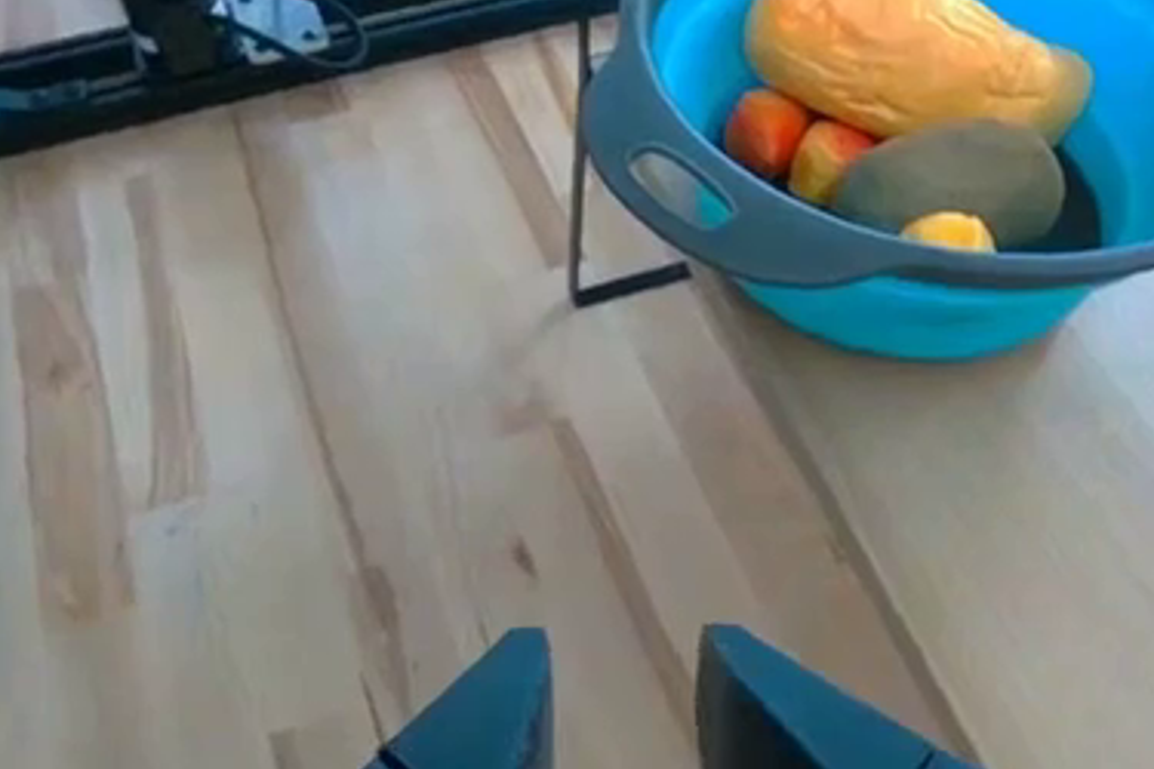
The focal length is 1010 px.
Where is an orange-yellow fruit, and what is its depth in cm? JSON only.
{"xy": [770, 121], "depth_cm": 34.9}
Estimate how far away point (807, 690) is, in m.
0.088
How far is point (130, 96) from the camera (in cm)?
60.8
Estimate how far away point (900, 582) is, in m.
0.291
